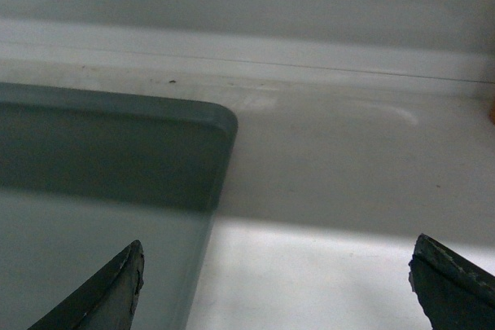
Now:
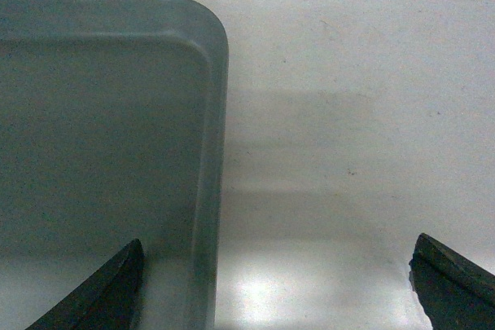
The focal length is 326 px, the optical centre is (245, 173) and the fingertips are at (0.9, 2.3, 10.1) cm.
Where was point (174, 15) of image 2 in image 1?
[213, 112]
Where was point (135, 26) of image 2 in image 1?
[193, 115]
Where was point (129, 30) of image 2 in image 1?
[190, 116]
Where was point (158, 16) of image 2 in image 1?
[205, 112]
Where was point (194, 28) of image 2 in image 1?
[221, 118]
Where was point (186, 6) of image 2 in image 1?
[219, 109]
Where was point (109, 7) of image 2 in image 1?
[186, 107]
